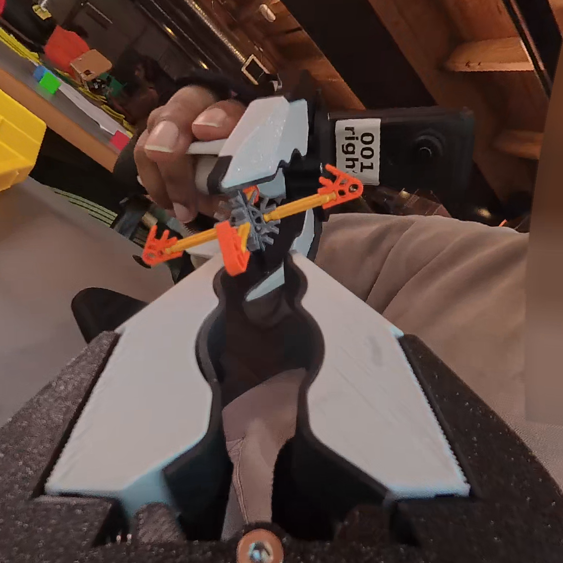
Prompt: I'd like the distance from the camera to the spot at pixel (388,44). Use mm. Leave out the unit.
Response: 4020

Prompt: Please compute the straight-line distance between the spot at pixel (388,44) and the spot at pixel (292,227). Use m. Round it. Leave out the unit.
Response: 4.55

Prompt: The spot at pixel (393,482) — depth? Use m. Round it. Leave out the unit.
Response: 0.06

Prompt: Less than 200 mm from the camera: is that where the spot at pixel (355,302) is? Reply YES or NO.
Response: YES

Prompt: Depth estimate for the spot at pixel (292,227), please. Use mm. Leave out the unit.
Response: 189

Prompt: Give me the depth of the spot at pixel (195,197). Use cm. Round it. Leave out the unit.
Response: 24

